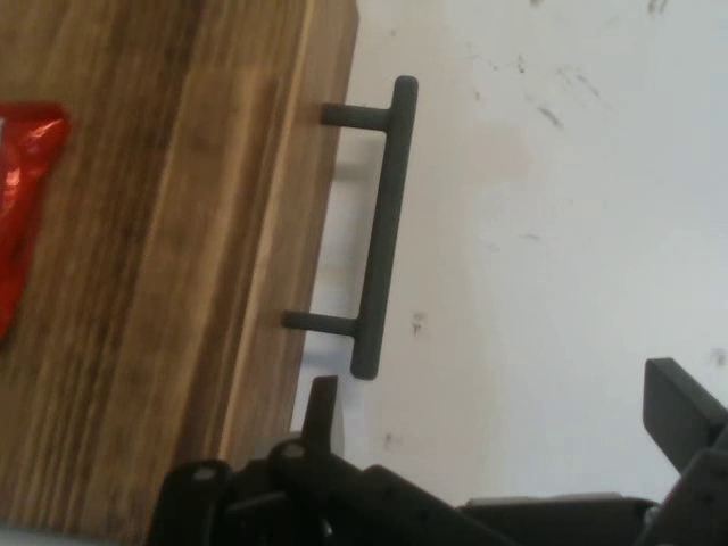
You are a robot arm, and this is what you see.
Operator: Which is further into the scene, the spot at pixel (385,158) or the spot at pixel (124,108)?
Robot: spot at pixel (385,158)
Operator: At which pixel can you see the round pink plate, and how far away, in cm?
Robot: Round pink plate not found
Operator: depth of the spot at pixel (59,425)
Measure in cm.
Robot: 30.3
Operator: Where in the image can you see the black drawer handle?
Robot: (380,226)
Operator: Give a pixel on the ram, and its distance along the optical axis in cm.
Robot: Not in view
